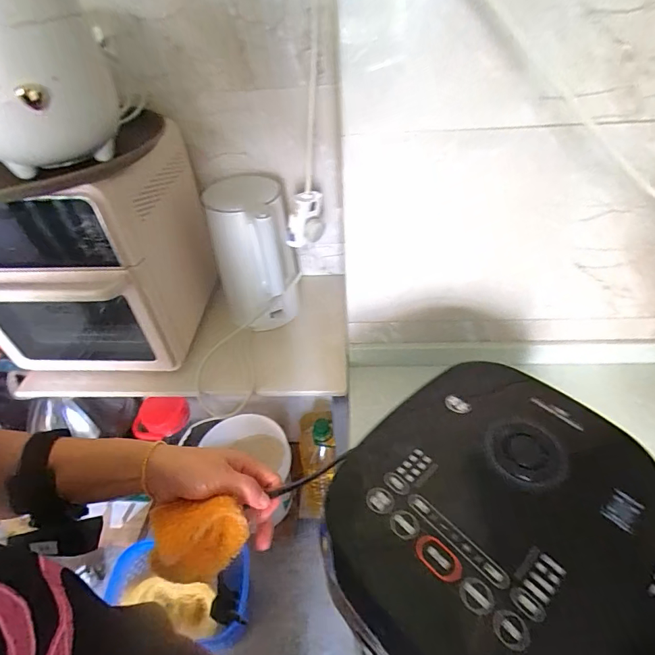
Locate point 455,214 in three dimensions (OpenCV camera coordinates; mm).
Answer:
(173, -153, 543)

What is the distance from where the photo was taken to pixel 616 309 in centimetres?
63.1

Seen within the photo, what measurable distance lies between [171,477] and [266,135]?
68.1cm

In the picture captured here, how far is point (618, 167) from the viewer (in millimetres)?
485

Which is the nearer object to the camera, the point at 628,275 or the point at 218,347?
the point at 628,275

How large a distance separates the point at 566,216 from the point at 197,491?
55.0cm

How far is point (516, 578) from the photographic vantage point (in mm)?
298

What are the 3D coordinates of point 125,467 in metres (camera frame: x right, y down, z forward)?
(-0.178, 0.123, 0.353)

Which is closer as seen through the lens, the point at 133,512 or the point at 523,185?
the point at 523,185

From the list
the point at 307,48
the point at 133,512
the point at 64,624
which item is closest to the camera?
the point at 64,624

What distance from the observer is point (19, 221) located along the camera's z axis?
1.685ft

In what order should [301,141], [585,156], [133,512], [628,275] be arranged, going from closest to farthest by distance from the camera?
[585,156] < [628,275] < [301,141] < [133,512]

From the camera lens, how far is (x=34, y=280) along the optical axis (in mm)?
574

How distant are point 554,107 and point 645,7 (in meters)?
0.102

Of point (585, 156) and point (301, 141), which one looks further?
point (301, 141)

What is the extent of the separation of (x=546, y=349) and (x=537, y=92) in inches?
15.86

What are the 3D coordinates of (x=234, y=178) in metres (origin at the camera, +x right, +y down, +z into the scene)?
(-0.174, -0.279, 0.752)

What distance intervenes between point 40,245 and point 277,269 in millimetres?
341

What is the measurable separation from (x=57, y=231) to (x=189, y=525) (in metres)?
0.413

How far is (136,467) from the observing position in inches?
13.90

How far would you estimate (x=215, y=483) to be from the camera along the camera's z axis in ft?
1.151

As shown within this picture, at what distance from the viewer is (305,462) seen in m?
1.184

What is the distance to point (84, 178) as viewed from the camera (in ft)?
1.550
